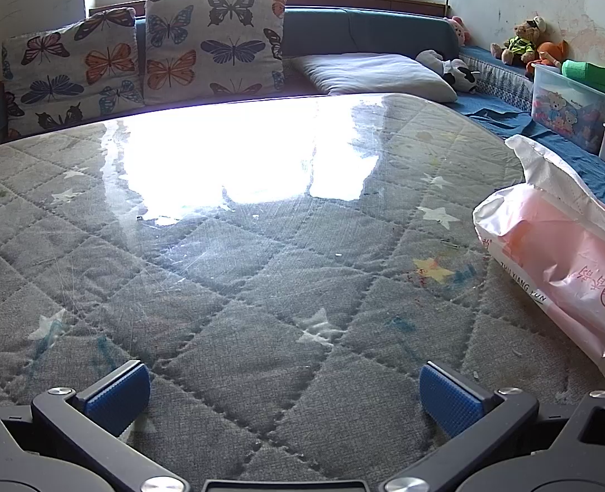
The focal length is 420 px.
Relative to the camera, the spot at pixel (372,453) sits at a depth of 0.127 meters.
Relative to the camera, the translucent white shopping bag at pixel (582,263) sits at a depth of 0.165 meters.
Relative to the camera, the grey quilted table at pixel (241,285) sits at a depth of 0.198 meters.
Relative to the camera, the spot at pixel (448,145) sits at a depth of 0.376 meters.
